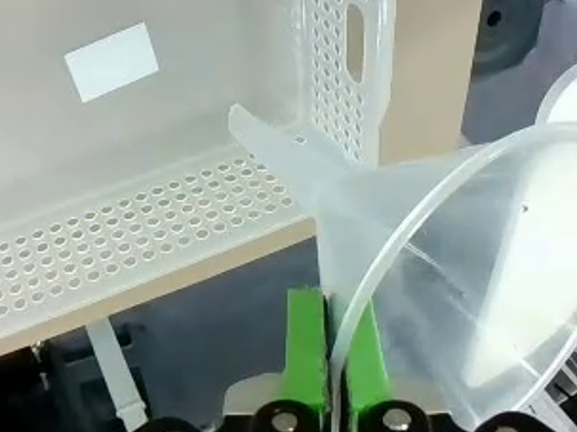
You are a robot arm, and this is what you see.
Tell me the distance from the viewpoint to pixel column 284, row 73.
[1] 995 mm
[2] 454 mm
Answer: 2
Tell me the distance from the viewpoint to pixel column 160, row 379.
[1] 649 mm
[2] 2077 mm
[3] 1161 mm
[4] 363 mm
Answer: 2
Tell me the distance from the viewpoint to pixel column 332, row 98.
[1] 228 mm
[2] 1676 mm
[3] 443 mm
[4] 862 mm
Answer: 3
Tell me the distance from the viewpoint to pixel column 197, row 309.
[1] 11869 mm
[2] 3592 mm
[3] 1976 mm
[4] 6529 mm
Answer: 3
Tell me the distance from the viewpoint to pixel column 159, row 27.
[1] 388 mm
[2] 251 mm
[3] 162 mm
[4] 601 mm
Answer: 1
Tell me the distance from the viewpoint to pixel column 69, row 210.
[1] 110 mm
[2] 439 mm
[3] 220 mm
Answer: 2
